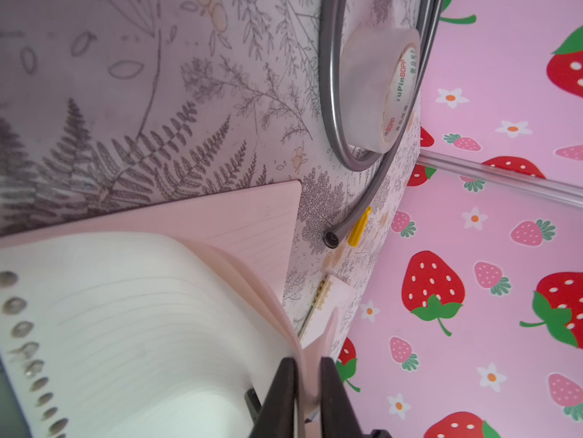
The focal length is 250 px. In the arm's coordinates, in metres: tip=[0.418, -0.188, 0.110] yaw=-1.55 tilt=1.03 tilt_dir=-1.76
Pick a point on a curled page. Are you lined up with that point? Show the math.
Curled page: pixel (140, 321)
Spot straight below the gripper: (286, 348)
Error right in the picture ≈ -0.023 m
Error up in the picture ≈ -0.016 m (measured in the arm's xy plane; from this camera angle, the point appears above the landing spot)
Picture right, in the arm's axes = (cos(yaw), sin(yaw)) = (cos(-1.55), sin(-1.55)) = (0.021, -1.000)
Picture up, in the arm's axes = (-sin(yaw), cos(yaw)) = (1.000, 0.021)
Move = error right × picture right + error up × picture up = -0.023 × (0.021, -1.000) + (-0.016) × (1.000, 0.021) = (-0.016, 0.023) m
New position = tip + move = (0.418, -0.188) + (-0.016, 0.023) = (0.402, -0.165) m
Distance to move = √((-0.016)² + 0.023²) = 0.028 m
Lined up (within 0.02 m)? 0.028 ≥ 0.02, so no
